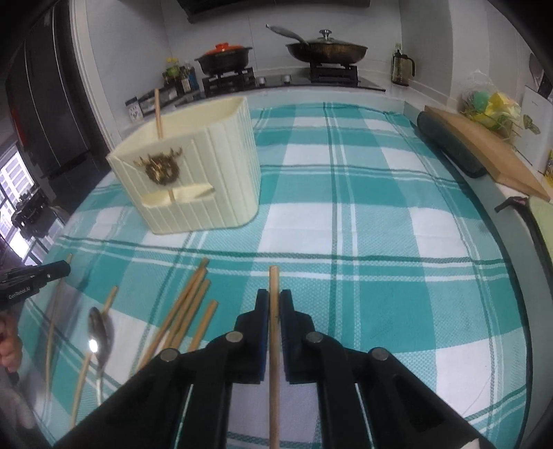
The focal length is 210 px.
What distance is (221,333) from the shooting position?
166 millimetres

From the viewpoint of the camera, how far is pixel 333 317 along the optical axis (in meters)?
0.164

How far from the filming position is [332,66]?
612mm

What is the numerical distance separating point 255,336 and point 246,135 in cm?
20.3

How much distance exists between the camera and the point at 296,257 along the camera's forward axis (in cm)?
20.7

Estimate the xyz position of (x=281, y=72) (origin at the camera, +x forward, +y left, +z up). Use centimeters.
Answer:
(84.0, -4.4, 85.1)

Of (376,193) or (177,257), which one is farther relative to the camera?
(376,193)

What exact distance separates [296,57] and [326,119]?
0.440 meters

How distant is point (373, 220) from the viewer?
22.5 cm

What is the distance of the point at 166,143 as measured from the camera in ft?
0.521

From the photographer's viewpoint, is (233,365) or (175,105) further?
(175,105)

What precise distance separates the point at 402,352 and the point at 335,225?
149 mm

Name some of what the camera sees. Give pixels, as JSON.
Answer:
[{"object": "dark roll", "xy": [449, 145]}, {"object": "metal spoon", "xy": [98, 331]}, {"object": "wooden board", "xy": [484, 148]}]

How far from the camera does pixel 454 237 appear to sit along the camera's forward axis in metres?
0.190

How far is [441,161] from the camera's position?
30.3cm

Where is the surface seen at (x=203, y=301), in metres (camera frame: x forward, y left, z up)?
(0.189, 0.066, -0.059)

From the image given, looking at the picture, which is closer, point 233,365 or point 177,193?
point 233,365

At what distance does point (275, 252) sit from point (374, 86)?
71.7 centimetres
